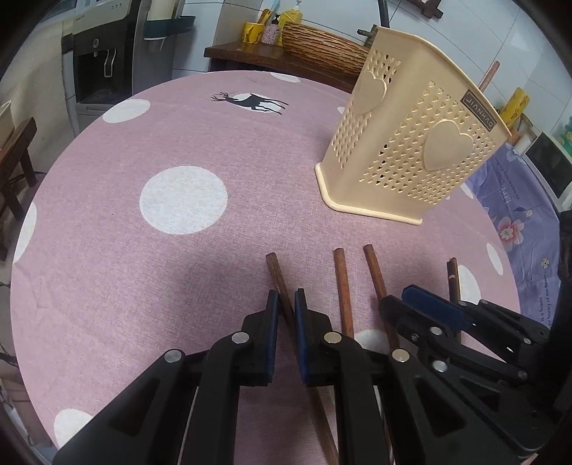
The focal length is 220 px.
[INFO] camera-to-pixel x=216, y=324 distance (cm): 11.2
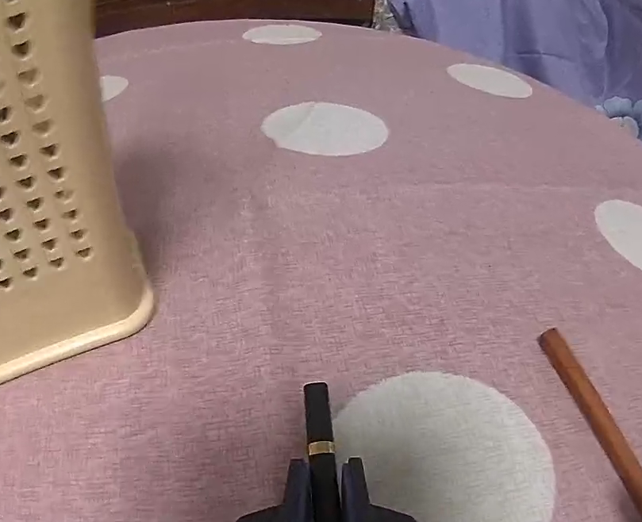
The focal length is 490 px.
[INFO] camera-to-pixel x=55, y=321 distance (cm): 14.1
